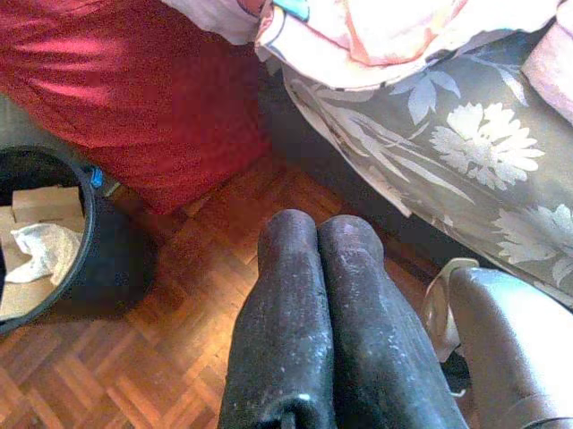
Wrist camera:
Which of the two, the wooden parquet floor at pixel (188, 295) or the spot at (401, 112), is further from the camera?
the wooden parquet floor at pixel (188, 295)
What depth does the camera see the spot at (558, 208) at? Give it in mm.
around 368 mm
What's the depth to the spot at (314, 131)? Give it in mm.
around 615 mm
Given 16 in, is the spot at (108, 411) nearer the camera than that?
no
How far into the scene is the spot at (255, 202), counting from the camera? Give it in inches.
around 33.0 in
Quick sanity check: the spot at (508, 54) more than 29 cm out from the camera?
yes
